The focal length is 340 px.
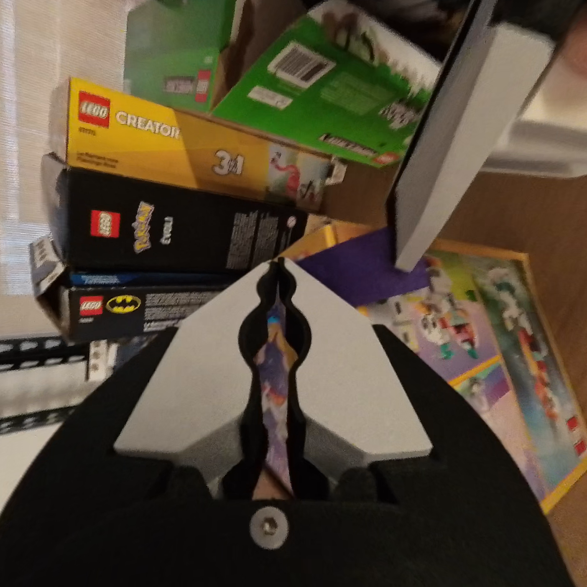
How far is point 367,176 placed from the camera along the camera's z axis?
1.178 feet

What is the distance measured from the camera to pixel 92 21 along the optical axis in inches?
17.62

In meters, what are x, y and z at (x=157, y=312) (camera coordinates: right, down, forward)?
(-0.117, 0.016, 0.283)

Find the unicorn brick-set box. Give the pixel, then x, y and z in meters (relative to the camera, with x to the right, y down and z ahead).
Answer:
[487,348], at (0.100, 0.028, 0.179)

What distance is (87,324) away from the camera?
25.1 centimetres

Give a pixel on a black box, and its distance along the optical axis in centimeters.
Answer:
(182, 230), 29.8 centimeters

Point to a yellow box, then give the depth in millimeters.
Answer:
(139, 126), 264 millimeters

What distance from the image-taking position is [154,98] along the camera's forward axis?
305mm

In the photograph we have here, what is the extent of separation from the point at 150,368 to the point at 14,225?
0.525 m

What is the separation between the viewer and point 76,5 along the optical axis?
1.422ft

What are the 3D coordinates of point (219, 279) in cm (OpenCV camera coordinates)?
(-7.2, -1.4, 32.3)

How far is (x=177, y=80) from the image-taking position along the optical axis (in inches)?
10.34

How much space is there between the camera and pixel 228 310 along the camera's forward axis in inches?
3.99

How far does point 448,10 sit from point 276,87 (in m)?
0.123

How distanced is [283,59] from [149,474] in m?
0.200

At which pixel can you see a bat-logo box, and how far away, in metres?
(122, 309), 0.263 metres

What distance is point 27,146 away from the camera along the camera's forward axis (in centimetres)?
44.1

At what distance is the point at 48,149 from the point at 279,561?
1.915 ft
